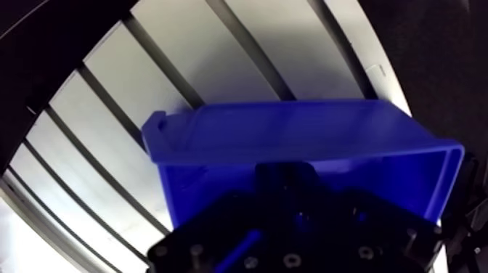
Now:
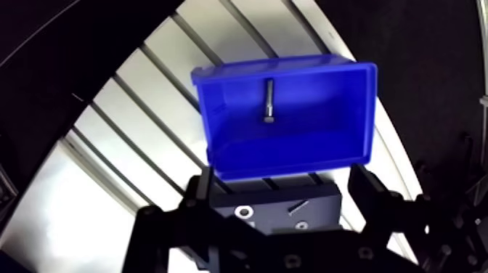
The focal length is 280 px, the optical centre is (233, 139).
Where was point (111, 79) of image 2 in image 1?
[44, 112]
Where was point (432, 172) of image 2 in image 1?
hidden
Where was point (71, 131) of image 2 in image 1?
[8, 171]
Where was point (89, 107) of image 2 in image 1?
[23, 145]
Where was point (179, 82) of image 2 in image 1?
[135, 126]
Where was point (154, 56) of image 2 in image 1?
[97, 85]
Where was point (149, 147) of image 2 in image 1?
[100, 207]
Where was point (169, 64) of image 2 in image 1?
[119, 99]
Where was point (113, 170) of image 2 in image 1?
[61, 224]
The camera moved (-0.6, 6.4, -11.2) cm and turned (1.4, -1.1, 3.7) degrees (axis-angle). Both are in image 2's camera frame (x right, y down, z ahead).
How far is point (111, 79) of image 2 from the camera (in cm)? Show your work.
In image 1: (44, 112)
Lens distortion: too large to triangulate
Depth ≈ 30.0 cm
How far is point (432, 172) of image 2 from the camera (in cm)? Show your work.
In image 1: hidden, so can't triangulate
Depth ≈ 139.5 cm
